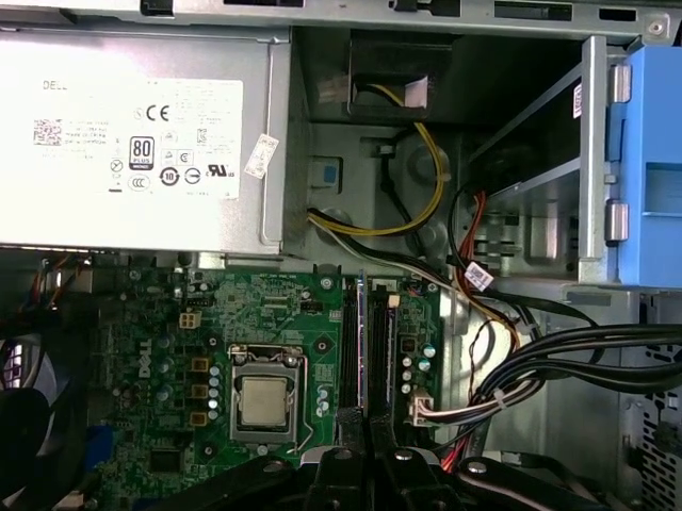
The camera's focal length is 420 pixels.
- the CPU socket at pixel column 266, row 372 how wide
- 45 millimetres.
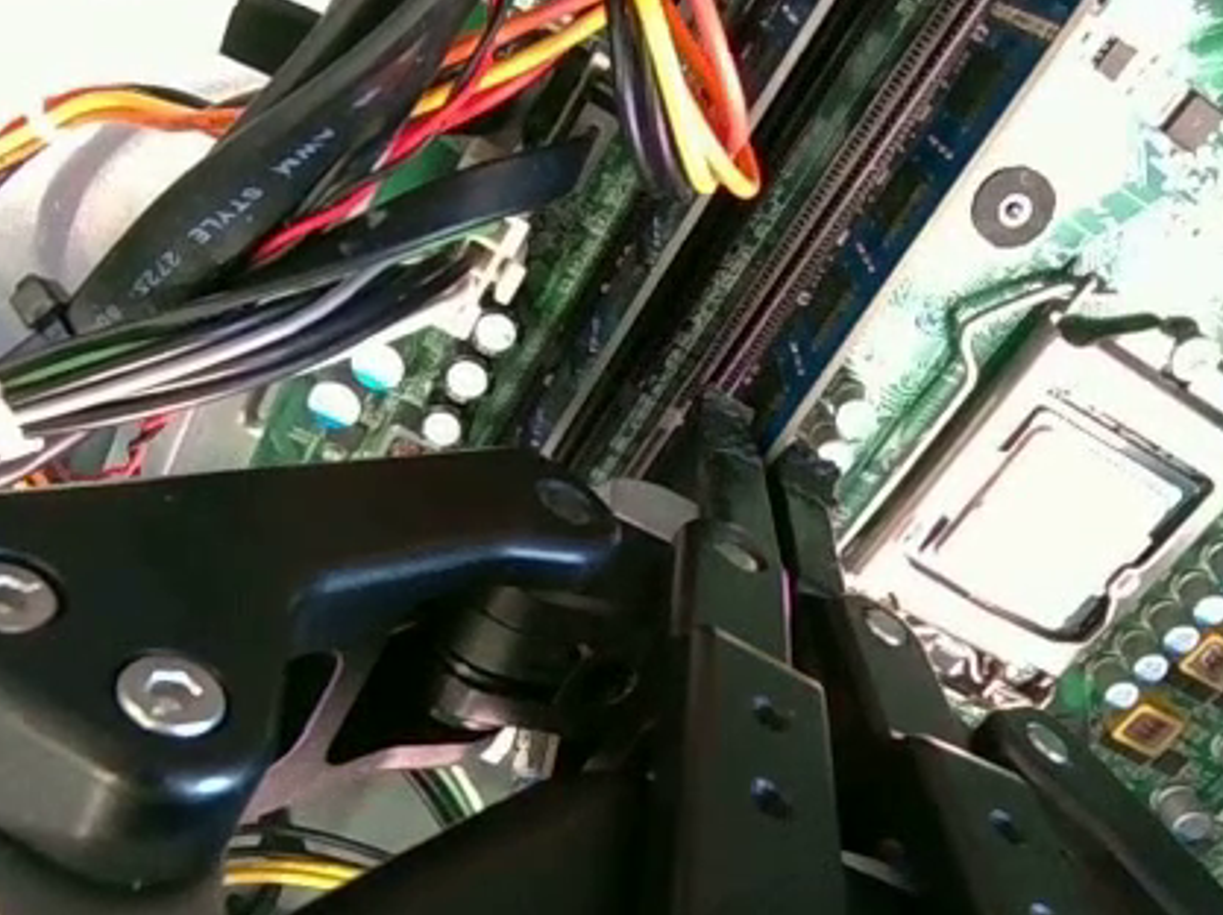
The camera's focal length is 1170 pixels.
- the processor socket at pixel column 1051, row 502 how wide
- 54 millimetres.
